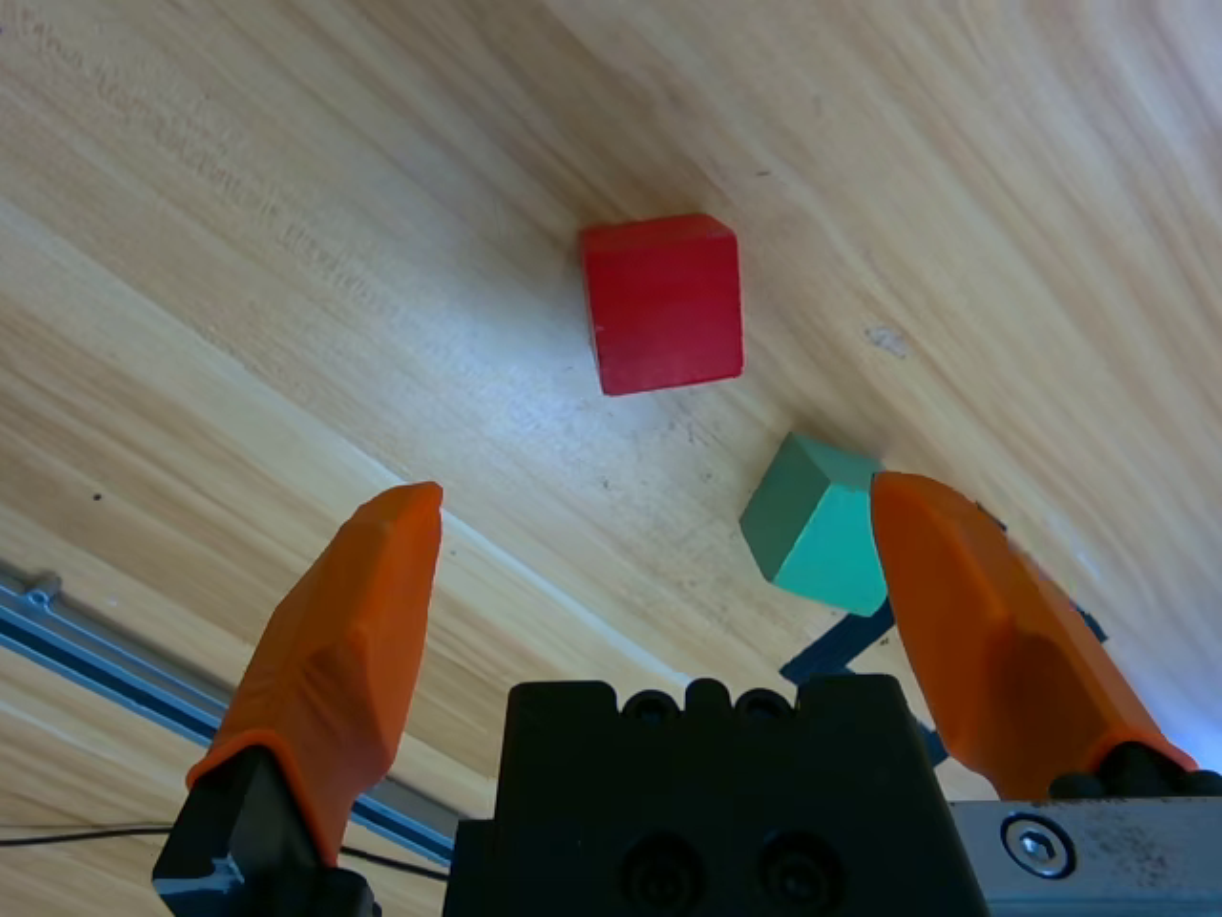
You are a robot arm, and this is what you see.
**Bucketing x into two bins where bin 0 is the left half, which does the green cube at pixel 808,530 fall in, column 0 or column 1?**
column 1

**Dragging the green cube at pixel 808,530 to the left in the image: away from the centre or toward the centre?**
toward the centre

